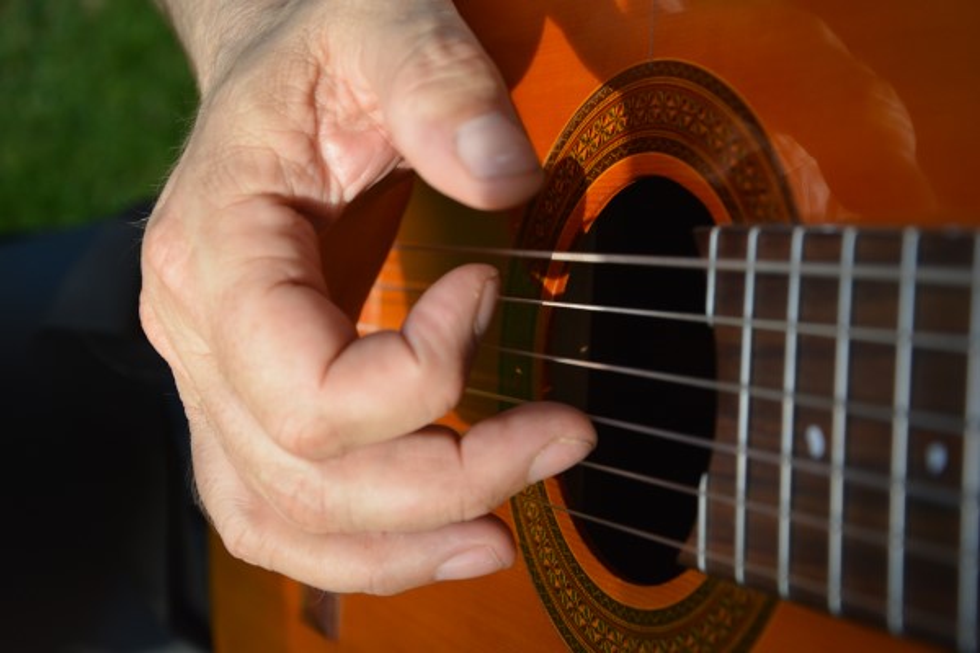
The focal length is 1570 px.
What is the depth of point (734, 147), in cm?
27.6
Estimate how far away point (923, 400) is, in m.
0.237
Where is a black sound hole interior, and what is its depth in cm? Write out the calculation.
Position in the image: (631, 392)
Edges: (634, 581), (641, 180)
Size in pixels = sqrt((641 - 634)^2 + (581 - 180)^2) = 401 px
True size: about 8.5 cm
Depth = focal length * true size / size in pixels = 1570 * 8.5 / 401 = 33.3 cm
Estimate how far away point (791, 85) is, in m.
0.266
